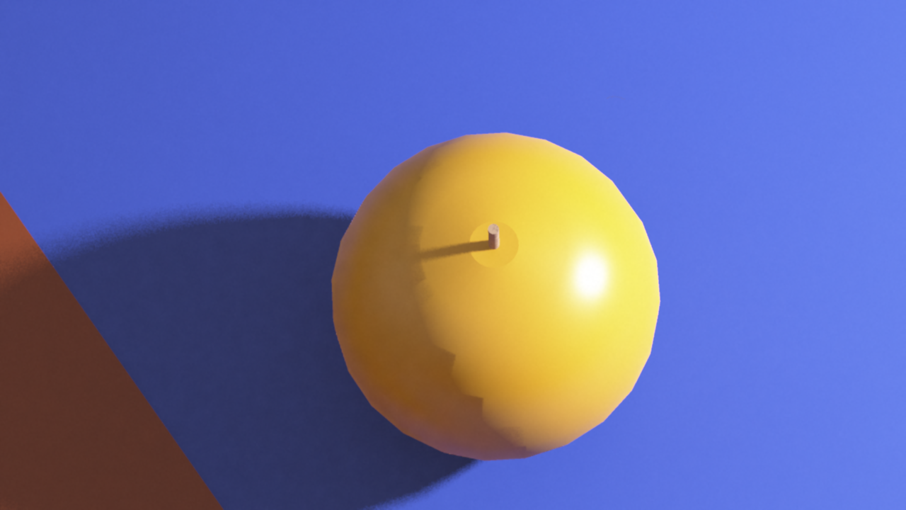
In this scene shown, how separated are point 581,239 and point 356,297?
5.6 cm

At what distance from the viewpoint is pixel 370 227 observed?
63.6 cm

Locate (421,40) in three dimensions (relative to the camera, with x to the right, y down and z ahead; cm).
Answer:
(-0.9, -5.8, 72.1)

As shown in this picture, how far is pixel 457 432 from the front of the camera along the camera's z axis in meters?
0.633

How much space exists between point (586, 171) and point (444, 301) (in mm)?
51

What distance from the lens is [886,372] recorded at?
685mm

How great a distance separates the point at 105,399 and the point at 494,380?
12.0cm

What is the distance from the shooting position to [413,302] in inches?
24.48

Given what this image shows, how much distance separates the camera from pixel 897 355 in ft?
2.253

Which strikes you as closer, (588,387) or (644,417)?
(588,387)

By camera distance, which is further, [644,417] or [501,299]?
[644,417]

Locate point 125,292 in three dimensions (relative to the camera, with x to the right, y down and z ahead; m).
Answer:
(-0.086, 0.010, 0.698)

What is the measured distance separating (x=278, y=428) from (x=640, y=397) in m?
0.093

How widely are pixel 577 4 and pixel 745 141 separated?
6.0 cm

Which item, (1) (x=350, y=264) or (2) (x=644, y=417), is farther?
(2) (x=644, y=417)

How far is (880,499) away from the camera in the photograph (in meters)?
0.674

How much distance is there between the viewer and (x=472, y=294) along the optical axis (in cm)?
61.8

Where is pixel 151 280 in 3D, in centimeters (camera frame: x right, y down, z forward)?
(-7.9, 0.7, 69.9)

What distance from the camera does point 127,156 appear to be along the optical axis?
711 millimetres

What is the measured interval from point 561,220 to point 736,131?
0.101m

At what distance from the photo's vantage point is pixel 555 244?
62.2 centimetres
